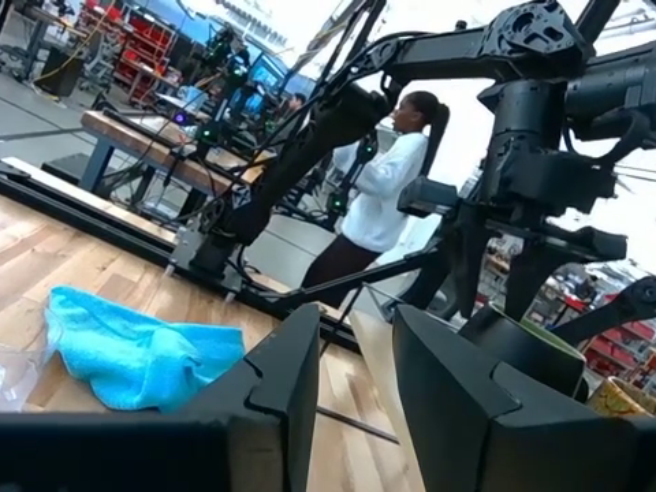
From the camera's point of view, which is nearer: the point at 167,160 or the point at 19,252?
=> That would be the point at 19,252.
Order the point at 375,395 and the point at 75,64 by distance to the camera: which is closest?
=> I'd say the point at 375,395.
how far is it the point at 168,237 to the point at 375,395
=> About 18.6in, straight-line.
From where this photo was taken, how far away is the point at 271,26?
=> I'd say 174.6in.
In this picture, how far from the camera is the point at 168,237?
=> Depth: 32.7in.
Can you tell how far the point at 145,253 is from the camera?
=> It's roughly 28.9in from the lens.
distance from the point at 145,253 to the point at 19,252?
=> My estimate is 7.8in.
